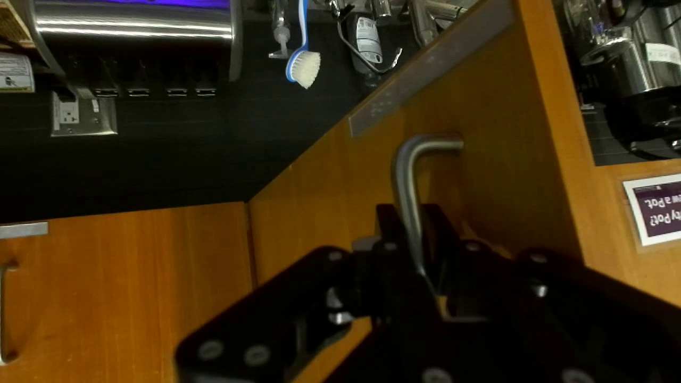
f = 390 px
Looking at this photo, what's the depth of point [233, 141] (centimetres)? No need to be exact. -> 84 cm
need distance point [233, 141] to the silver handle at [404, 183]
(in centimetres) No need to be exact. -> 74 cm
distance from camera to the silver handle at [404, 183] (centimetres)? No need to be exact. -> 15 cm
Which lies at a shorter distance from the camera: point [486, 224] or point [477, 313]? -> point [477, 313]
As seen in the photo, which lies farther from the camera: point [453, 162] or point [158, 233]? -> point [158, 233]
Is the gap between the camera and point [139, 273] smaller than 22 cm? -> no
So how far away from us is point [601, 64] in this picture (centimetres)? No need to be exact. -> 102 cm
